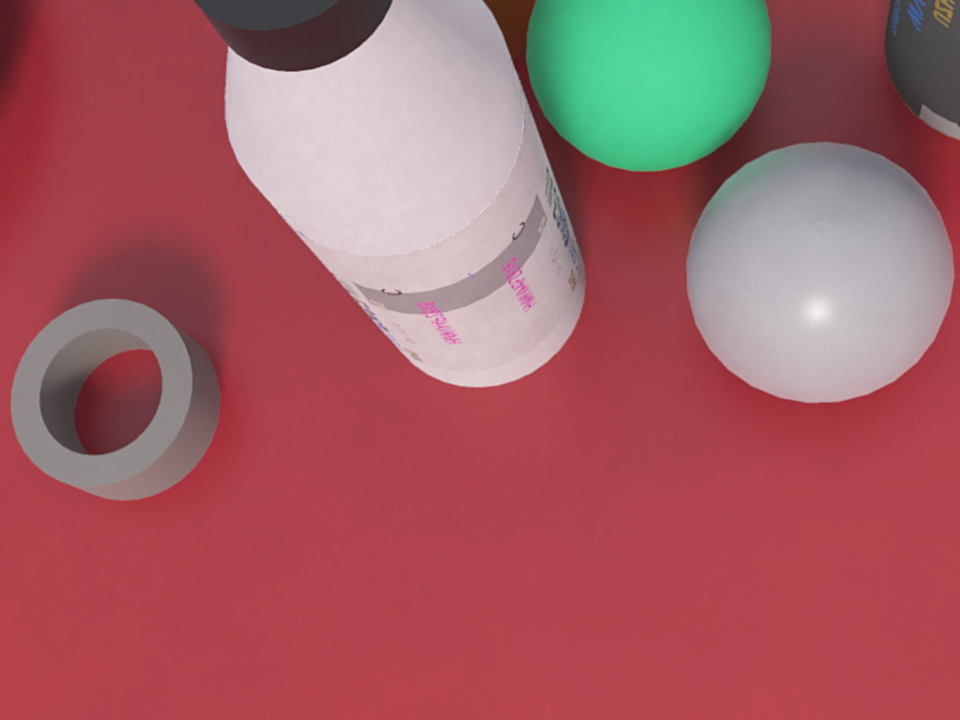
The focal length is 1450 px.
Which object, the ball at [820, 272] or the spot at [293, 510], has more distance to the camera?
spot at [293, 510]
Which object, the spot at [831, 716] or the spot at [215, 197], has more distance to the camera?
spot at [215, 197]
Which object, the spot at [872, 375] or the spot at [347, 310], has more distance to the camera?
spot at [347, 310]
